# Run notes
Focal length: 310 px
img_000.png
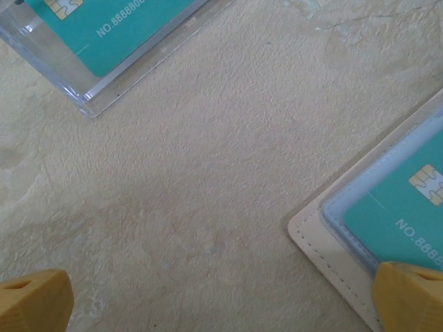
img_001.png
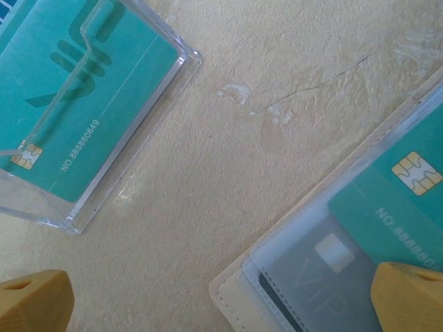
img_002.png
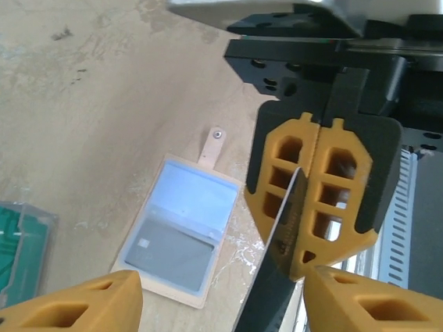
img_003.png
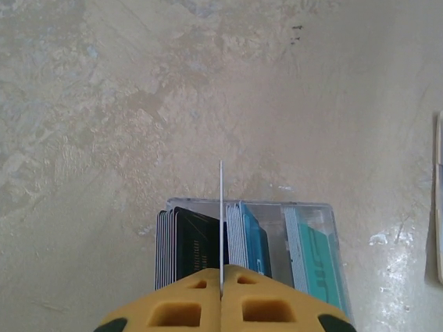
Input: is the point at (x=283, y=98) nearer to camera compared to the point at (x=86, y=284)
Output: no
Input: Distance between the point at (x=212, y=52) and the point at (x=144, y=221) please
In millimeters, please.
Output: 174
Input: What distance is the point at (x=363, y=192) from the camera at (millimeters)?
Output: 246
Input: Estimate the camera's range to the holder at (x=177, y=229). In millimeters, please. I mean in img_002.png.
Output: 350
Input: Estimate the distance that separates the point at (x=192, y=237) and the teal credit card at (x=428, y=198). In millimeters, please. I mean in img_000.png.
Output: 79
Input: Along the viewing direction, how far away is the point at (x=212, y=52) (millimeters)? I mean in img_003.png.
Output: 296
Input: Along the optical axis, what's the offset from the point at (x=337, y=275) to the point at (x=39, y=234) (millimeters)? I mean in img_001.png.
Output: 56
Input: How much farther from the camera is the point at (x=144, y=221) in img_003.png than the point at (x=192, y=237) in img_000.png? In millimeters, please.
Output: 110
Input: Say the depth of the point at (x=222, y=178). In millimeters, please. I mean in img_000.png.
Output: 115
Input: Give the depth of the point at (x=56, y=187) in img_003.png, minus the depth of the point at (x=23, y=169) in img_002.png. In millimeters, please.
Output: -126
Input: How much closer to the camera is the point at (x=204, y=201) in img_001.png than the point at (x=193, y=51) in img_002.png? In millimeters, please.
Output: 352
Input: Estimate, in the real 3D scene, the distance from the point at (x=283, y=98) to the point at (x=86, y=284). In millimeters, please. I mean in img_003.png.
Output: 218
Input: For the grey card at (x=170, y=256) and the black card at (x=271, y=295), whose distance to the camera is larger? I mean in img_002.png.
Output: grey card
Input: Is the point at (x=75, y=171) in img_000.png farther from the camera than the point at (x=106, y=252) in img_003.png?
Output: no
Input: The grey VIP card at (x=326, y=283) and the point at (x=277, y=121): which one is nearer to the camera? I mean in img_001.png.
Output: grey VIP card at (x=326, y=283)
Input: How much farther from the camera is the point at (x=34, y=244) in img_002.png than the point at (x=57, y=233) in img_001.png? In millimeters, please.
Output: 147
